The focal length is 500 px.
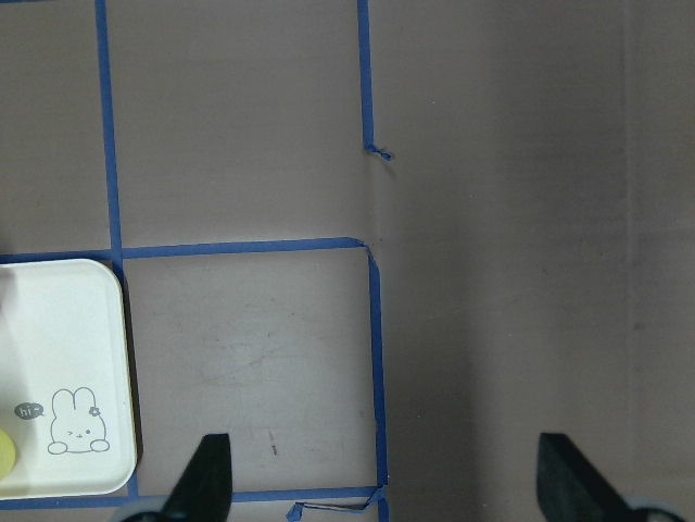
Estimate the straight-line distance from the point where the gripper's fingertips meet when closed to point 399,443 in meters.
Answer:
0.342

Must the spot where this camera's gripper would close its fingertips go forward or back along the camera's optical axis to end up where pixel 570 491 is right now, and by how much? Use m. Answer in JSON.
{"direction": "back", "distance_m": 0.036}

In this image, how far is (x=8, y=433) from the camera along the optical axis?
479 mm

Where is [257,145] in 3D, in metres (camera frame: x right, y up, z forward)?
(-0.085, 0.109, 0.465)

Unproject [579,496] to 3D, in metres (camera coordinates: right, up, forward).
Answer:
(0.055, -0.055, 0.120)

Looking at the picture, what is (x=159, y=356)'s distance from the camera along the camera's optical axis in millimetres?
477

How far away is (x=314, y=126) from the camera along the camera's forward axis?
1.521ft

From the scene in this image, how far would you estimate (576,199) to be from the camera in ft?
1.531

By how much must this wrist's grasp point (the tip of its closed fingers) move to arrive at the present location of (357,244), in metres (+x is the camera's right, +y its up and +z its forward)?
(-0.005, 0.075, 0.310)

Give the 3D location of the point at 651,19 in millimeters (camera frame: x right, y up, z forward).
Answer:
(275, 223, 458)

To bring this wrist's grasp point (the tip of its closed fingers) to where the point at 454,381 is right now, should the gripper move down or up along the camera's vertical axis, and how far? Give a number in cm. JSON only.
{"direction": "down", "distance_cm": 5.4}

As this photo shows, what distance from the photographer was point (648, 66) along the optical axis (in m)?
0.460

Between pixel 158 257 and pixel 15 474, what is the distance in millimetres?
253

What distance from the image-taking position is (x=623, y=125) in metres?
0.463

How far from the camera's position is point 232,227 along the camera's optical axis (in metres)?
0.470

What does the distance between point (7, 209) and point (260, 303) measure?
25.2cm

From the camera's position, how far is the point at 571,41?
45.9cm

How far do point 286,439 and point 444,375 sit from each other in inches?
6.41

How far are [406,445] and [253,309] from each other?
7.67 inches

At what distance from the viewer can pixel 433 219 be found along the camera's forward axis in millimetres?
468

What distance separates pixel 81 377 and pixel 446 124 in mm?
416

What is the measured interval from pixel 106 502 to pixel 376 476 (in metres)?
0.261
